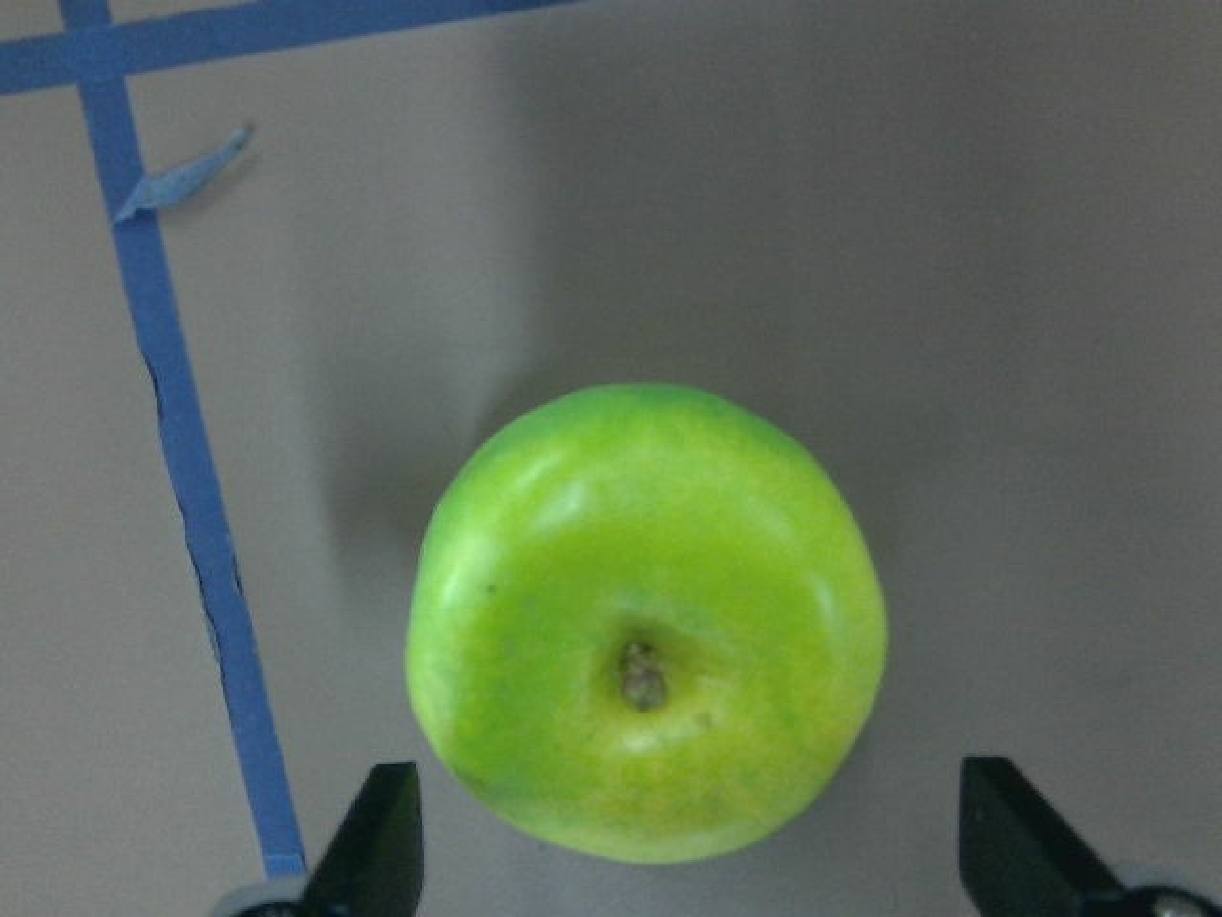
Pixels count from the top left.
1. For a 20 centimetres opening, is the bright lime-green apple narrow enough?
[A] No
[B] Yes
[B]
